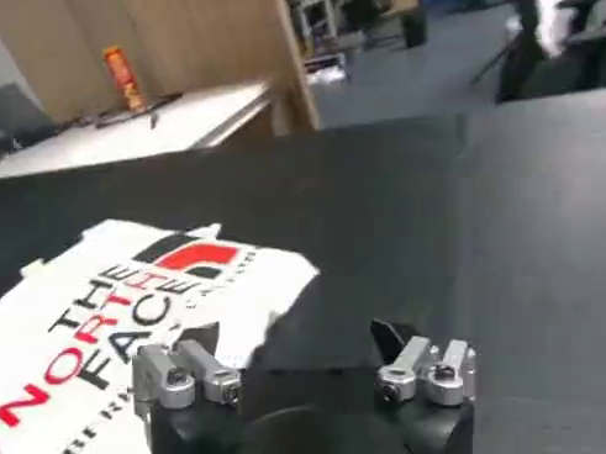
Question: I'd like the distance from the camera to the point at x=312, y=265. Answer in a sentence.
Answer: In camera coordinates, the point at x=312, y=265 has a depth of 0.33 m.

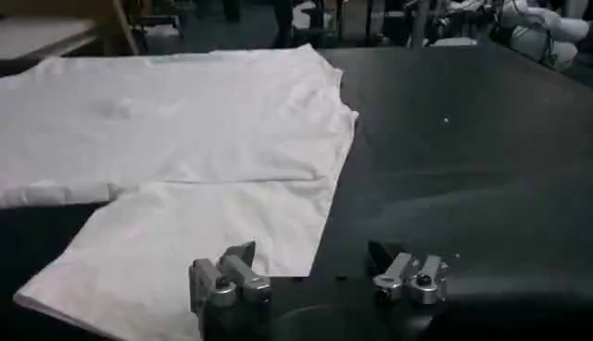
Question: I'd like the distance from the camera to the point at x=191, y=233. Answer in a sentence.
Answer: In camera coordinates, the point at x=191, y=233 has a depth of 0.25 m.

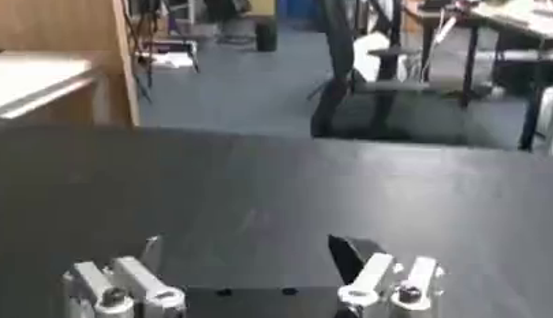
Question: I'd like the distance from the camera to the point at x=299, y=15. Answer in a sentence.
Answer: In camera coordinates, the point at x=299, y=15 has a depth of 6.86 m.

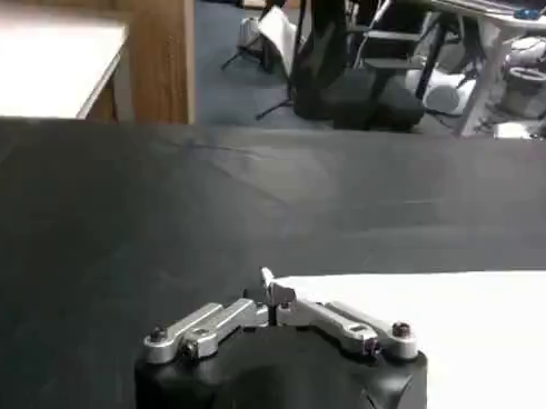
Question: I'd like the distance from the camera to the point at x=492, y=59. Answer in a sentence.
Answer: In camera coordinates, the point at x=492, y=59 has a depth of 1.55 m.

